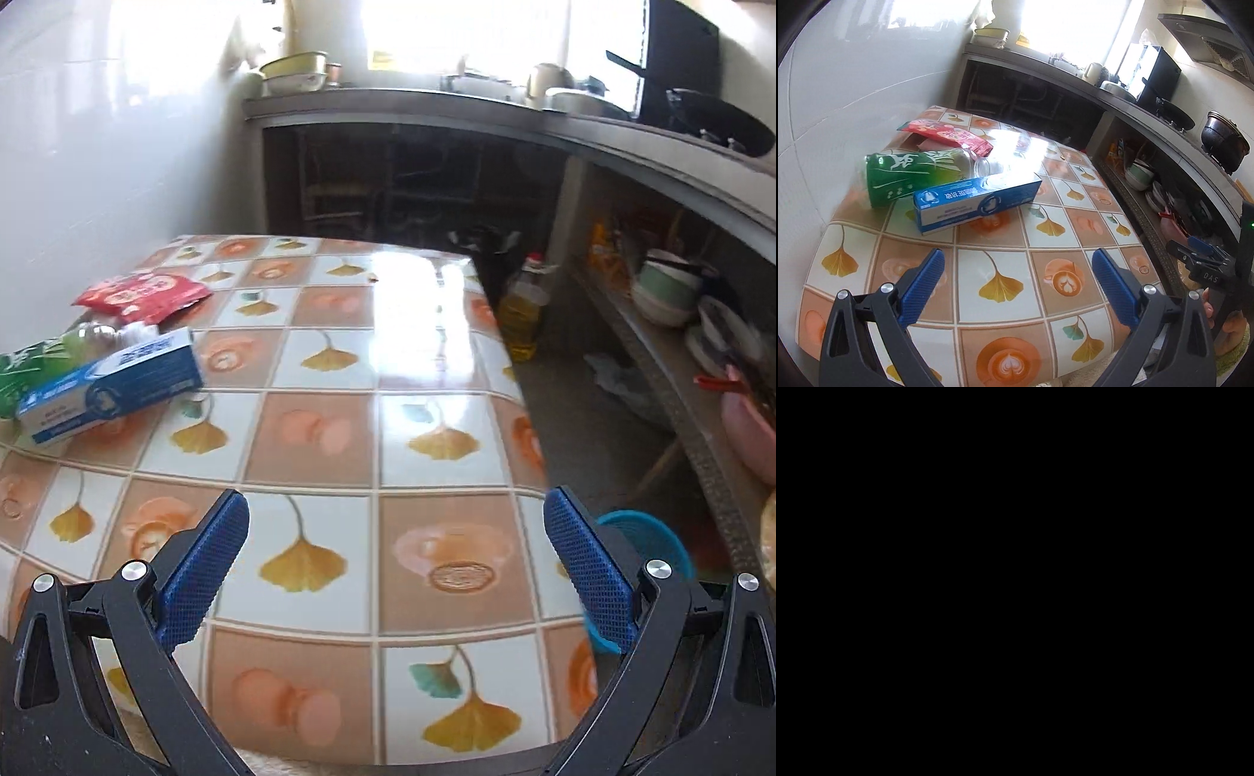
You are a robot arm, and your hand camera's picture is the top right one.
distance camera to the tiled table located at <1016, 286> (cm):
19.6
the green-labelled plastic bottle located at <912, 173> → the red snack packet located at <948, 137> length (cm):
16.0
the red snack packet located at <948, 137> distance from viewpoint (cm):
32.2
closest to lens, the green-labelled plastic bottle located at <912, 173> or pixel <1117, 65>:
green-labelled plastic bottle located at <912, 173>
pixel <897, 190> observed depth (cm):
18.2
viewer distance to pixel <1058, 259> (cm):
24.5
camera-nearest of pixel <884, 291> and pixel <1024, 180>:
pixel <884, 291>
3D dist the tiled table located at <1016, 286> to pixel <1117, 65> (cm):
184.1
